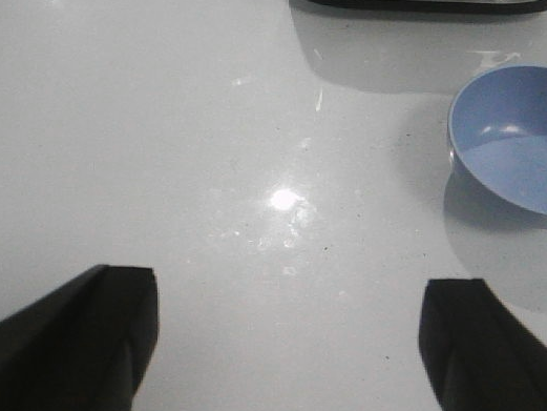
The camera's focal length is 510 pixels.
The estimated depth of the surface at (68, 156) from the camera is 43.4 cm.
The camera is separated from the surface at (346, 316) by 35.3 cm.
Out of the surface at (307, 7) and the surface at (319, 127), closest to the camera is the surface at (319, 127).
